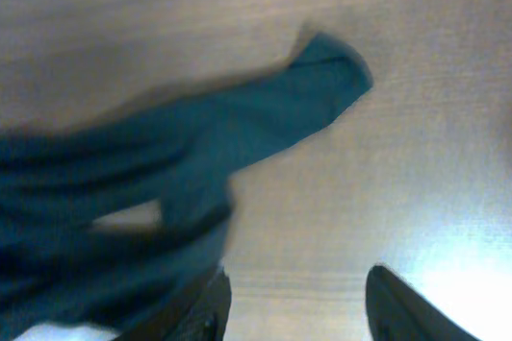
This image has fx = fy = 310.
I'm aiming for the cloth seen at 75,277: left or right from here? Answer in a sentence.
In the photo, the cloth seen at 75,277 is found to the left of the gripper.
How far must the end effector move forward until its tips are level with the cloth seen at 75,277? No need to be exact. Answer in a sentence.
Moving straight along its axis, the tool tip reaches the level of the cloth seen at 75,277 after 17 cm.
